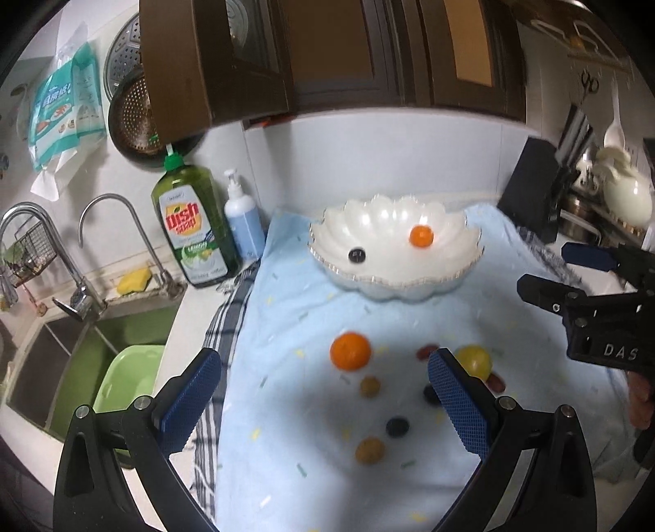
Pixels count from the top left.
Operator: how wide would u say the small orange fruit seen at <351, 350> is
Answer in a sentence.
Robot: I'd say 46 mm.
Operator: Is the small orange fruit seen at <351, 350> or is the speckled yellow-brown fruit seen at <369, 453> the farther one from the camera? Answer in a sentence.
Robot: The more distant is the small orange fruit.
